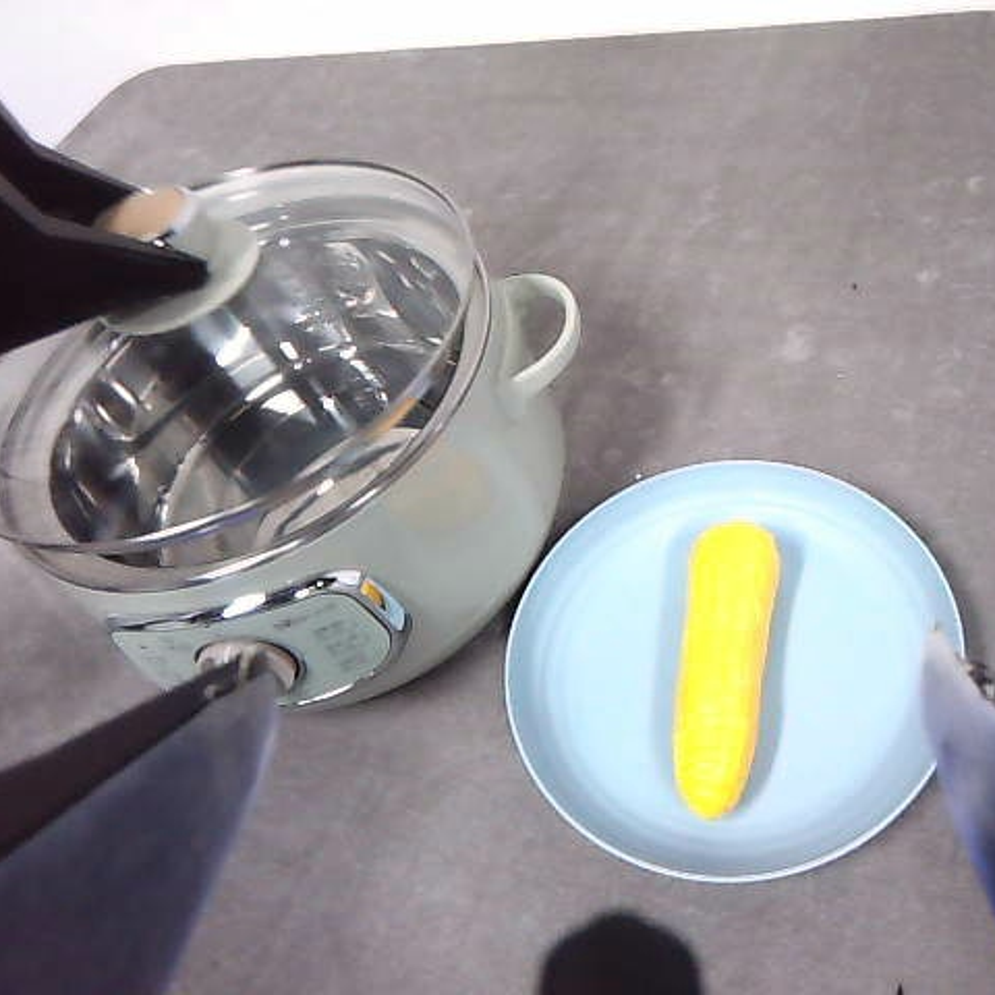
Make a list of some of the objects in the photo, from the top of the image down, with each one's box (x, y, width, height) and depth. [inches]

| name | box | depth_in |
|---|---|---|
| light blue plate | [506, 462, 456, 419] | 17.7 |
| yellow corn cob | [674, 522, 105, 297] | 16.4 |

